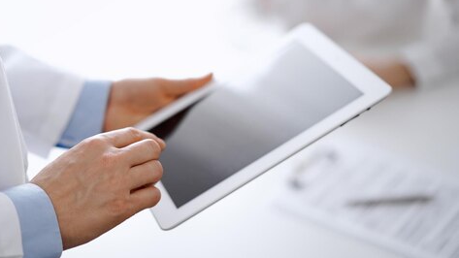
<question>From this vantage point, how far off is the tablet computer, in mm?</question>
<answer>952 millimeters</answer>
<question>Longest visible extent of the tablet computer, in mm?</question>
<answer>225 millimeters</answer>
